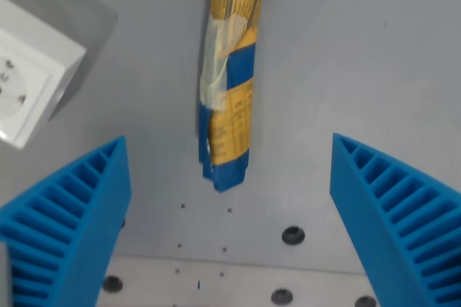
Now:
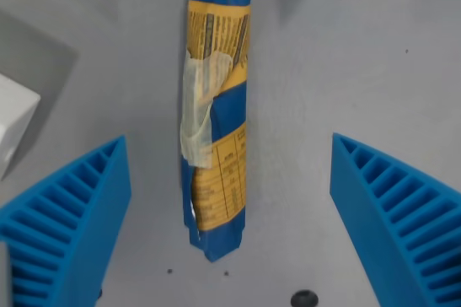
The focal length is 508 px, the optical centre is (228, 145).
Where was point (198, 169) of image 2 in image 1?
[214, 112]
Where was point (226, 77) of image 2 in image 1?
[240, 36]
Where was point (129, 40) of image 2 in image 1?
[161, 6]
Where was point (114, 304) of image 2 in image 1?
[134, 232]
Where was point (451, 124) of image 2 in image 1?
[419, 87]
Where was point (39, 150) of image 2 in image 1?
[81, 95]
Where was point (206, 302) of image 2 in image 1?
[212, 234]
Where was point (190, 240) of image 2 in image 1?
[203, 173]
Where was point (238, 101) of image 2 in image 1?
[248, 59]
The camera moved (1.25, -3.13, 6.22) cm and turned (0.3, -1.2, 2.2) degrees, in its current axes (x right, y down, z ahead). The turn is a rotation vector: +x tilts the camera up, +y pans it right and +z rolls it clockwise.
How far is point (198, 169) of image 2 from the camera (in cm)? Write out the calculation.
Match in image 1: (214, 112)
Lens distortion: small
Corrected for the turn = (214, 112) rotated by (-0.3, 1.2, -2.2) degrees = (223, 115)
Parallax in y = 115 - 169 = -54 px
Pixels from centre = 115 - 145 = -30 px
Depth = (focal length * move down - pixels from centre * move ahead) / parallax = (508 * (-3.13) - (-30) * 6.22) / (-54) = (-1590.04 - (-186.6)) / (-54) = -1403.44 / (-54) = 26.0 cm
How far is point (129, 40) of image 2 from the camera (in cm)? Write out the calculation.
Match in image 1: (161, 6)
Lens distortion: small
Corrected for the turn = (161, 6) rotated by (-0.3, 1.2, -2.2) degrees = (167, 12)
Parallax in x = 167 - 129 = 38 px
Pixels from centre = 167 - 228 = -61 px
Depth = (focal length * move right - pixels from centre * move ahead) / parallax = (508 * 1.25 - (-61) * 6.22) / 38 = (635 - (-379.42)) / 38 = 1014.42 / 38 = 26.7 cm
